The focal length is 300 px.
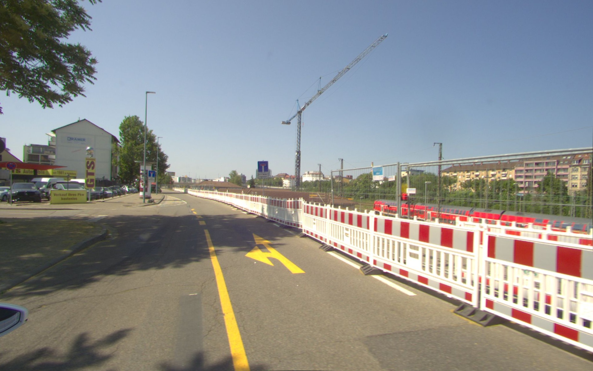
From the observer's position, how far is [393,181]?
244 inches

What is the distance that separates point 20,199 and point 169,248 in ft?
84.5

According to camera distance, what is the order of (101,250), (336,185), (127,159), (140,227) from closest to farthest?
(101,250), (336,185), (140,227), (127,159)

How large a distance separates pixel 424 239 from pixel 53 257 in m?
7.39

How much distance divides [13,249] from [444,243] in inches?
341

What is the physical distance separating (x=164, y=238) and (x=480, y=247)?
27.4 ft

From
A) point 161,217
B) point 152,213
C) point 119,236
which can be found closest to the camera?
point 119,236

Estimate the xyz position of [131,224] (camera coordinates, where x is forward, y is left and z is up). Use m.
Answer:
(12.24, 6.69, -1.31)

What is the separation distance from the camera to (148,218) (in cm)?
1442

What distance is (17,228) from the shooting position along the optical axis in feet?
30.9

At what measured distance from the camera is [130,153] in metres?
68.1

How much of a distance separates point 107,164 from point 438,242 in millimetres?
78587

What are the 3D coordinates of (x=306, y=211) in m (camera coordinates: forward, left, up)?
(9.58, -0.31, -0.63)

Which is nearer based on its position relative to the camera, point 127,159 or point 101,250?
point 101,250

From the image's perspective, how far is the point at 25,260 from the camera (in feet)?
19.7

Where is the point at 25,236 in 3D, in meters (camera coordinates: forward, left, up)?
(7.92, 7.09, -1.15)

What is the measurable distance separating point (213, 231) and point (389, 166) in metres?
6.84

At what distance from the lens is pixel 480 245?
4043 millimetres

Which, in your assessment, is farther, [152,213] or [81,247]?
[152,213]

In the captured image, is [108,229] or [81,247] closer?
[81,247]

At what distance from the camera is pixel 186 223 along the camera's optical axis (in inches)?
504

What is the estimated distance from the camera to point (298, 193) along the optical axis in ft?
253

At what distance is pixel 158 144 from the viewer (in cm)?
7305
